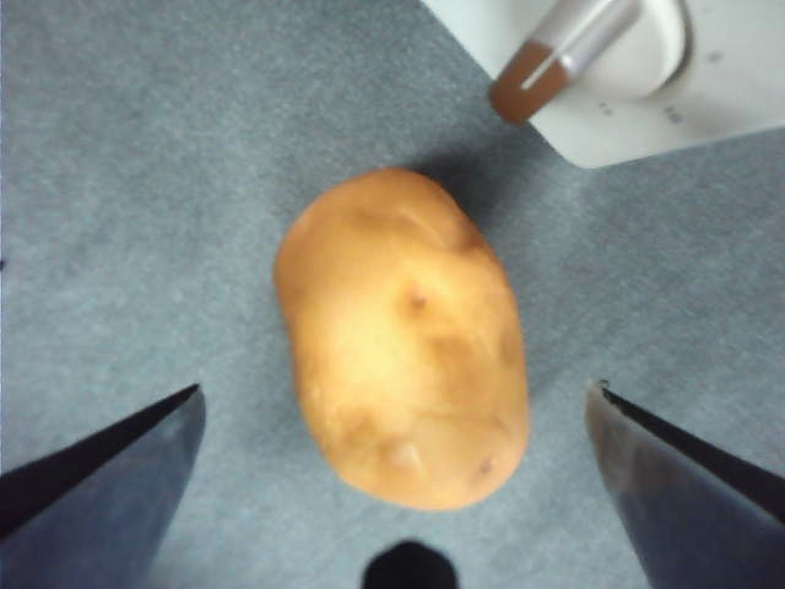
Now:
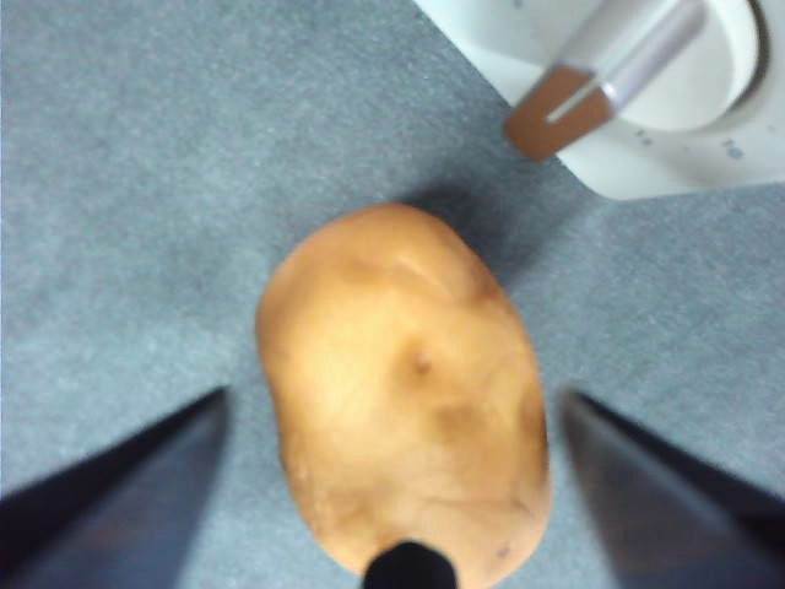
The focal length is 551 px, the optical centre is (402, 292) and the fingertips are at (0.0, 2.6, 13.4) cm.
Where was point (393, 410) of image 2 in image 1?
[394, 337]
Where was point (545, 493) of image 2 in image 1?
[522, 418]
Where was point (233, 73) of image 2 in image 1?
[253, 54]
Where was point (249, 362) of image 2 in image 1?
[263, 313]
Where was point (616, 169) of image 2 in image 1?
[585, 138]
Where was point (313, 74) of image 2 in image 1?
[324, 56]
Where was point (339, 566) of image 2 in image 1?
[343, 488]
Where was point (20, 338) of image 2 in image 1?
[59, 287]
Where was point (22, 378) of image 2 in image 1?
[61, 323]
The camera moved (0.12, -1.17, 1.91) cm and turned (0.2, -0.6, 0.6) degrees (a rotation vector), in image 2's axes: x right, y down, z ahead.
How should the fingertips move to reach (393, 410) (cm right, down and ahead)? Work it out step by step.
Match in image 1: (394, 337)
Lens distortion: small
Corrected for the turn = (394, 337) rotated by (-0.2, 0.6, -0.6) degrees = (400, 339)
Shift in y = 339 - 410 = -71 px
Pixels from centre = 339 - 292 = 47 px
Depth = (focal length · move down - pixels from centre · move ahead) / shift = (551 · (-1.17) - 47 · 1.91) / (-71) = (-644.67 - 89.77) / (-71) = -734.44 / (-71) = 10.3 cm
Right of the camera = (x - centre x) · depth / focal length = (393 - 402) · 10.3 / 551 = -0.2 cm
Down from the camera = (y - centre y) · depth / focal length = (410 - 292) · 10.3 / 551 = 2.2 cm
Offset = (right, down, depth) - fingertips = (-0.2, 2.2, 10.3) - (0.0, 2.6, 13.4) = (-0.2, -0.4, -3.1) cm
Between the fingers? maybe
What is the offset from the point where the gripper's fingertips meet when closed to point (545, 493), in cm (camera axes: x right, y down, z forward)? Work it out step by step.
Match in image 1: (522, 418)
Lens distortion: small
Corrected for the turn = (522, 418) rotated by (-0.2, 0.6, -0.6) degrees = (529, 419)
Shift in y = 419 - 493 = -74 px
Pixels from centre = 419 - 292 = 127 px
Depth = (focal length · move down - pixels from centre · move ahead) / shift = (551 · (-1.17) - 127 · 1.91) / (-74) = (-644.67 - 242.57) / (-74) = -887.24 / (-74) = 12.0 cm
Right of the camera = (x - centre x) · depth / focal length = (545 - 402) · 12.0 / 551 = 3.1 cm
Down from the camera = (y - centre y) · depth / focal length = (493 - 292) · 12.0 / 551 = 4.4 cm
Offset = (right, down, depth) - fingertips = (3.1, 4.4, 12.0) - (0.0, 2.6, 13.4) = (3.1, 1.8, -1.4) cm
Between the fingers? maybe
